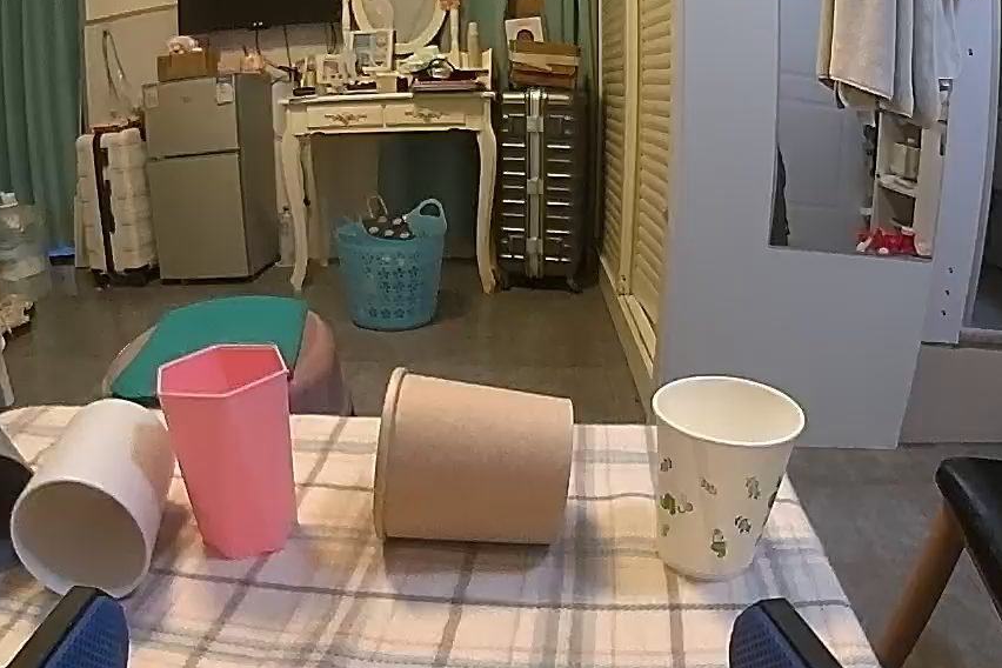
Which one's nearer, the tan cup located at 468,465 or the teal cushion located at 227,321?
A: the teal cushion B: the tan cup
B: the tan cup
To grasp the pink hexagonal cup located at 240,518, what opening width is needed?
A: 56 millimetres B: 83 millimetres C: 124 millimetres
A: 56 millimetres
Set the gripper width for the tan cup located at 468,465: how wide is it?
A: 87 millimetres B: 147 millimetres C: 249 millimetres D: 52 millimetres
A: 87 millimetres
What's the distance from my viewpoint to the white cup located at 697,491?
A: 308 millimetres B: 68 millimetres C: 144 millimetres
A: 308 millimetres
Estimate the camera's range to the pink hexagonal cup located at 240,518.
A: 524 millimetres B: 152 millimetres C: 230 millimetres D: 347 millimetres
D: 347 millimetres
